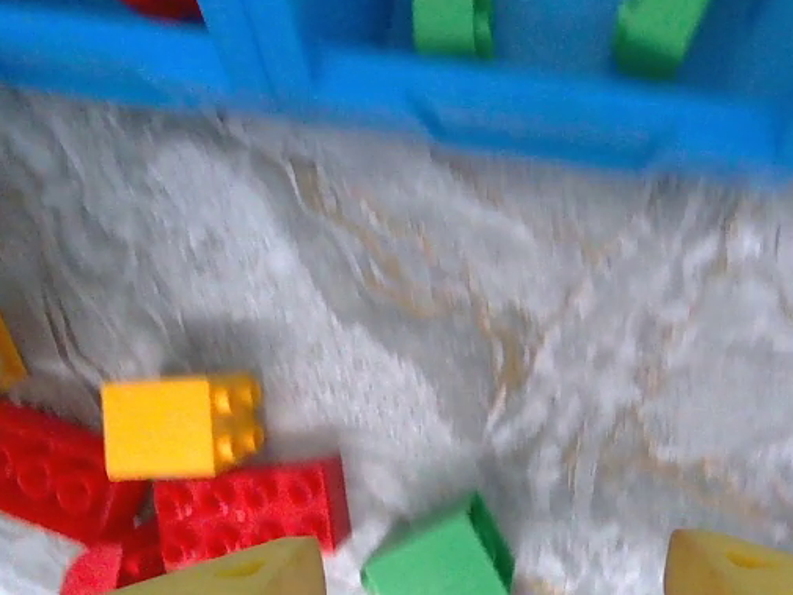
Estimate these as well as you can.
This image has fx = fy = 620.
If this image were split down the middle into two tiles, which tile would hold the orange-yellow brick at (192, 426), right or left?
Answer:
left
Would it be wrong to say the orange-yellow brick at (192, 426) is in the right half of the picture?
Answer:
yes
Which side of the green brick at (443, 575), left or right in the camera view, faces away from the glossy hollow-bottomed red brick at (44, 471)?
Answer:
right
